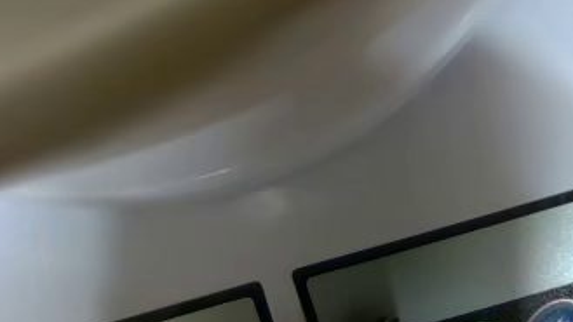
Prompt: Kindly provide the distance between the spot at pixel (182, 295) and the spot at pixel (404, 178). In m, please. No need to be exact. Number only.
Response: 0.04

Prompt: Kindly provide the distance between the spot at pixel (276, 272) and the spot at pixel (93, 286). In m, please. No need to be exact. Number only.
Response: 0.03

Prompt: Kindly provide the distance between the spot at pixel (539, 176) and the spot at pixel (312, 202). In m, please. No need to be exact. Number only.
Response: 0.04

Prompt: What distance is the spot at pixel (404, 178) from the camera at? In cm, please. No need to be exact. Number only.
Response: 9

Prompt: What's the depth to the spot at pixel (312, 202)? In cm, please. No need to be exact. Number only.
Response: 9

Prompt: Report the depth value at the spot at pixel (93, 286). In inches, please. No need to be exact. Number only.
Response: 4

